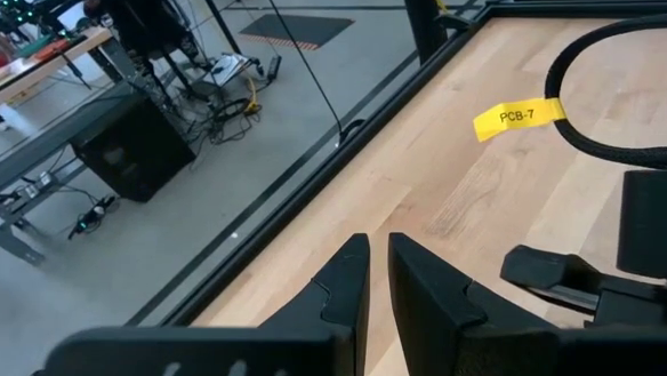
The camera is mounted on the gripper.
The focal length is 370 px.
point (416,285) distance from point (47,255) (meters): 2.90
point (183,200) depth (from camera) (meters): 2.22
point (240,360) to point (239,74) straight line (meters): 3.32
